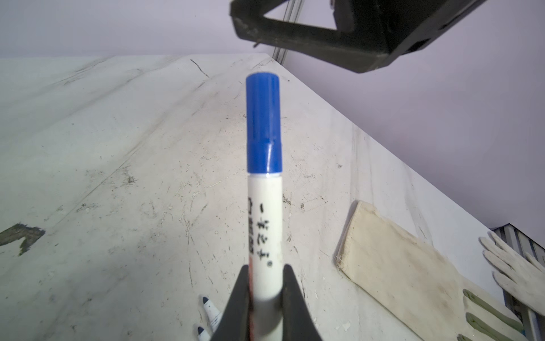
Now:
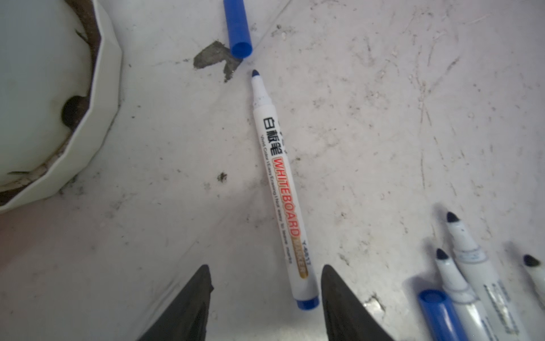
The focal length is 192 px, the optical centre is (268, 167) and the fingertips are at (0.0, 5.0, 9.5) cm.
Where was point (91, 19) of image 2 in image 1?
out of view
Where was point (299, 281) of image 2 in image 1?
out of view
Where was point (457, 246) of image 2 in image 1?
[209, 319]
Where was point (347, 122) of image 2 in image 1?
[135, 258]
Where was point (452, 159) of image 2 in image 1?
[208, 261]
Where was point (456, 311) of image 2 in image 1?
out of view
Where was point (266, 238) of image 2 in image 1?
out of view
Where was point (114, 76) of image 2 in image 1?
out of view
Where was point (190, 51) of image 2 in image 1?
out of view
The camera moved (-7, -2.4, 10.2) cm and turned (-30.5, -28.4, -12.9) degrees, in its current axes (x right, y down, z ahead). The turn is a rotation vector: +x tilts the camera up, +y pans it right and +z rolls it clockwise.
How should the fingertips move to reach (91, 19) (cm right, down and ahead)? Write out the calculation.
Match in image 1: out of view, so can't triangulate
Depth ≈ 11.9 cm
Right of the camera ≈ -11.0 cm
Down from the camera ≈ -8.6 cm
From the fingertips = (right, down, depth) - fingertips = (-11.0, -8.6, 11.9) - (0.0, 5.0, 9.5) = (-11.0, -13.6, 2.4) cm
Between the fingers? no
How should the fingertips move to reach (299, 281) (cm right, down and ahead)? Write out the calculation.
Match in image 1: out of view, so can't triangulate
Depth ≈ 9.9 cm
Right of the camera ≈ 1.6 cm
Down from the camera ≈ 5.5 cm
From the fingertips = (right, down, depth) - fingertips = (1.6, 5.5, 9.9) - (0.0, 5.0, 9.5) = (1.6, 0.5, 0.4) cm
Between the fingers? yes
